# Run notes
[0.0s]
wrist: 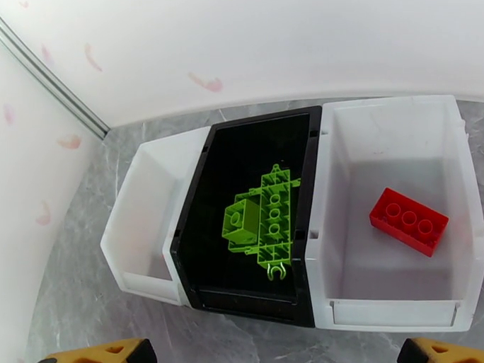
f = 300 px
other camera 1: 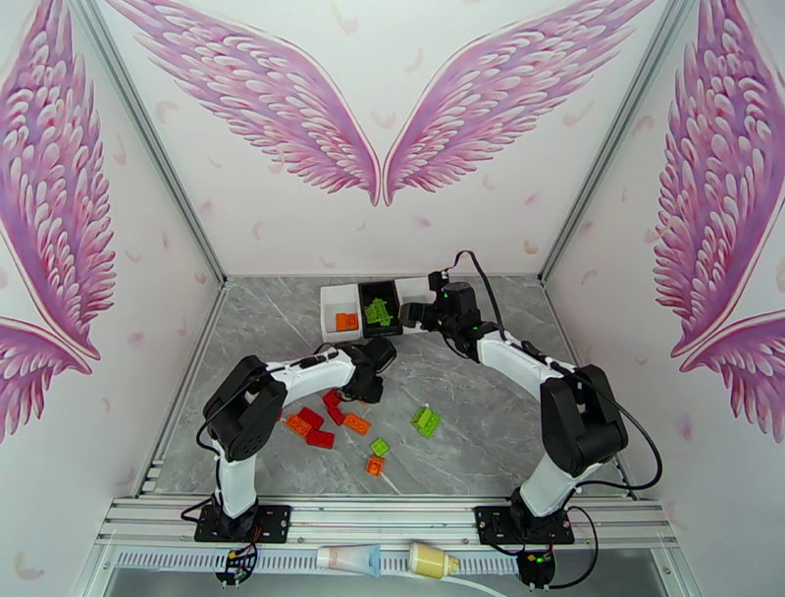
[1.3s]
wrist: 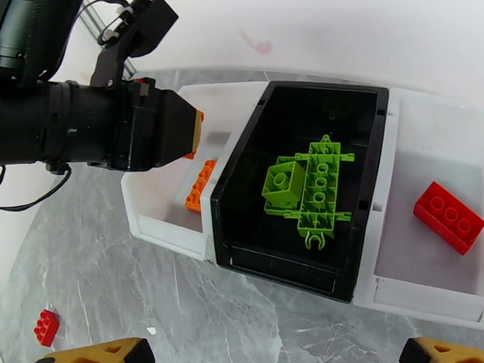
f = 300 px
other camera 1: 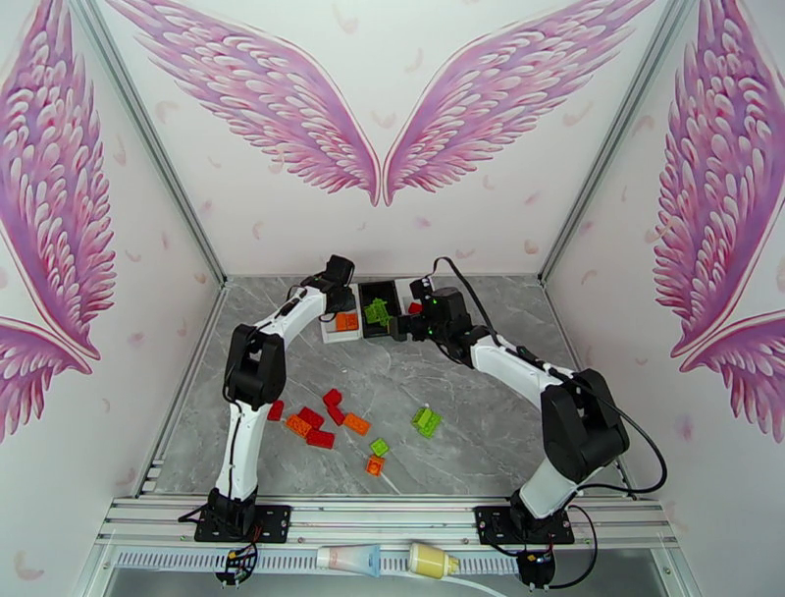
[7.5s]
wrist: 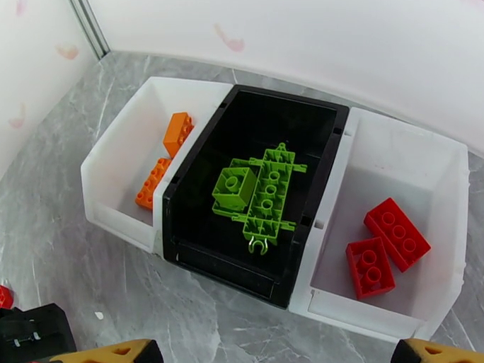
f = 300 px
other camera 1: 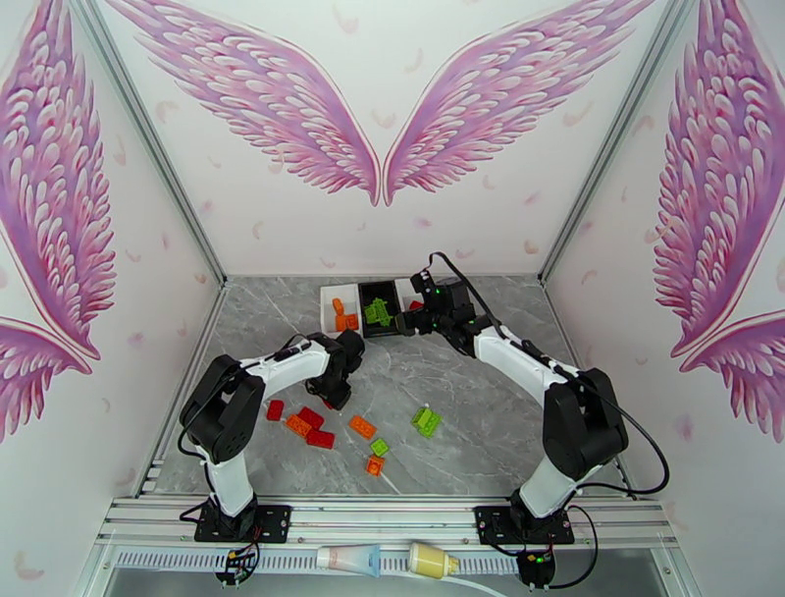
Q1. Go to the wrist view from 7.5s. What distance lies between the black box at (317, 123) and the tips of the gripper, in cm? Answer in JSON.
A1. {"answer_cm": 23.4}

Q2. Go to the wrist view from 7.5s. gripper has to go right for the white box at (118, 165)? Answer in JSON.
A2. {"answer": false}

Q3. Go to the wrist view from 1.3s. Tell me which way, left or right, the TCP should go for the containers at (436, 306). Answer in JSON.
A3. {"answer": "right"}

